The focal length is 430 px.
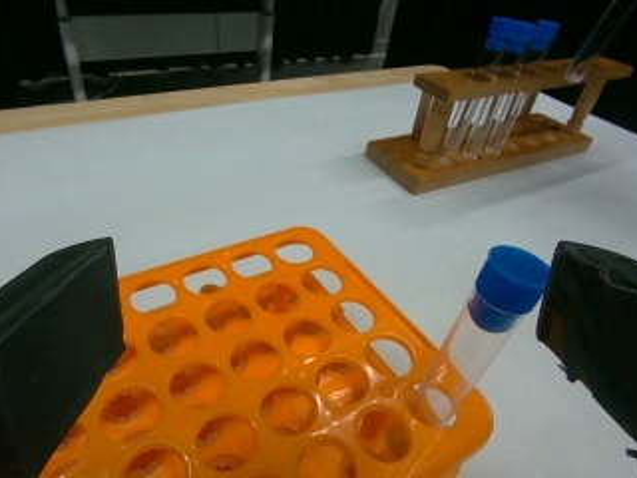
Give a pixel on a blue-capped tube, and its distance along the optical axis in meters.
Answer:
(476, 333), 0.123 meters

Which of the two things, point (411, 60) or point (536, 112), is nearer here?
point (536, 112)

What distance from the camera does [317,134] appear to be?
1.361ft

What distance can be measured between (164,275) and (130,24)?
1663 mm

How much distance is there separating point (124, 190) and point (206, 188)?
58 mm

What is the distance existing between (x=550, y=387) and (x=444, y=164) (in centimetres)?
20.1

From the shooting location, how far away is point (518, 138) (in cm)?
43.5

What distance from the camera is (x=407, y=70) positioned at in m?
0.677

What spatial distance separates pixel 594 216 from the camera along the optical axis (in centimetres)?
36.5

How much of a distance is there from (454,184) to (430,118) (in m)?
0.067

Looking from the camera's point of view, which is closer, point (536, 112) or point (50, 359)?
point (50, 359)

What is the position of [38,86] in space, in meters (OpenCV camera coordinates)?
(-1.226, -0.669, 1.805)

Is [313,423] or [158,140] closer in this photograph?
[313,423]

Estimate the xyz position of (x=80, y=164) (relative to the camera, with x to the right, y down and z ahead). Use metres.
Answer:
(-0.184, -0.058, 0.322)

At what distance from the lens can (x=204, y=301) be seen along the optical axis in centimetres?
17.1

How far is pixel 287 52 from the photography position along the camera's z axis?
2386 millimetres

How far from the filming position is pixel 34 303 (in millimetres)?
60

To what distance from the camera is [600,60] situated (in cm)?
42.3
